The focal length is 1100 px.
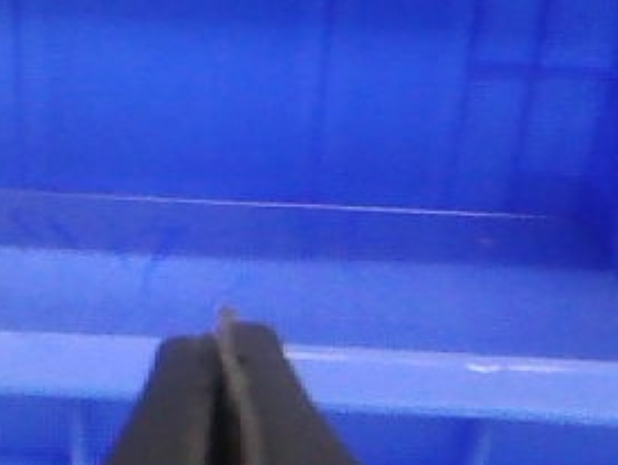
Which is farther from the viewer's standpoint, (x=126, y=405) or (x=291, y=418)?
(x=126, y=405)

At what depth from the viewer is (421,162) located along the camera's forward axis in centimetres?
52.5

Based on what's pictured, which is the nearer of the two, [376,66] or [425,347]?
[425,347]

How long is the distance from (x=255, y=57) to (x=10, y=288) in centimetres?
14.7

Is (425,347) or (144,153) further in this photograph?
(144,153)

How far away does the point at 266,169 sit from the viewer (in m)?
0.521

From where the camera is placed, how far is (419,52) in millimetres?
495

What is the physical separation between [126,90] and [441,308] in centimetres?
16.8

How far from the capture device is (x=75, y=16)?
1.551ft

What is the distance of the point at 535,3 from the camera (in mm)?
486

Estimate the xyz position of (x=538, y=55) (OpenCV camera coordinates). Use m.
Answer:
(0.101, -0.079, 0.499)

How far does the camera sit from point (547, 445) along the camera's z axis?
0.203 metres

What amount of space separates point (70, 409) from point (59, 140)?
0.331m

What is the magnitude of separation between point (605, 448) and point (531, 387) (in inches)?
0.81

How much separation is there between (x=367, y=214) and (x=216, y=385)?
43.4 cm

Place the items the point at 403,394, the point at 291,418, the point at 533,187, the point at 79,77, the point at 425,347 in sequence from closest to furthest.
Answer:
the point at 291,418 → the point at 403,394 → the point at 425,347 → the point at 79,77 → the point at 533,187

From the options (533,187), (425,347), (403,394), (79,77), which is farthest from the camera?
(533,187)

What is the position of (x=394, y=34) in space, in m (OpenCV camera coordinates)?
(0.038, -0.087, 0.489)

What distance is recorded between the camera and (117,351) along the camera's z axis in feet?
0.619

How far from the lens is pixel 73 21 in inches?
18.64

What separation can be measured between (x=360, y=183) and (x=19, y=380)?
1.170 feet

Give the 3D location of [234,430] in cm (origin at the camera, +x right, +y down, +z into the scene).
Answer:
(-0.6, 1.6, 9.4)

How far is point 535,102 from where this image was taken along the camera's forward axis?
512 mm
